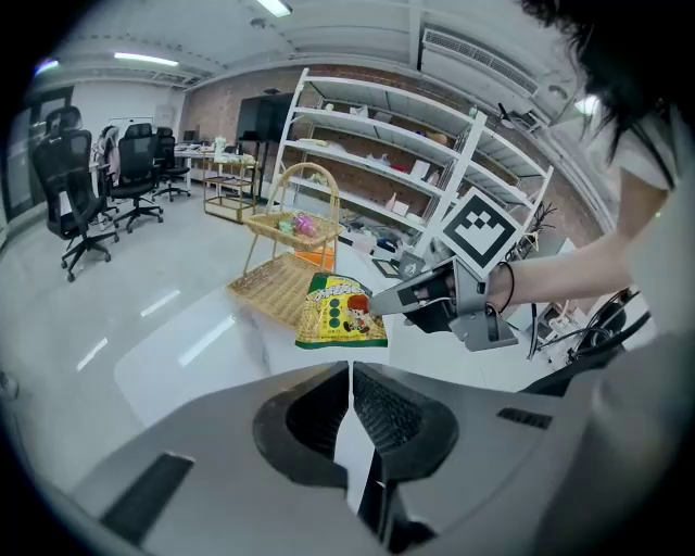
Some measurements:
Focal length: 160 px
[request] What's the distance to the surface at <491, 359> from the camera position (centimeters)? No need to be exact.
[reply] 116 cm
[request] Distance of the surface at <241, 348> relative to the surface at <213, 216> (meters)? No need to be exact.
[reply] 2.21 m
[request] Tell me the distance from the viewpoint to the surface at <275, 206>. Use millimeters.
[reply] 1989 mm
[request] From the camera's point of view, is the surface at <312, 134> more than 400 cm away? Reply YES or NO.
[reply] NO
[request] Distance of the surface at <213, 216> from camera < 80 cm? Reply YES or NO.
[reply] NO
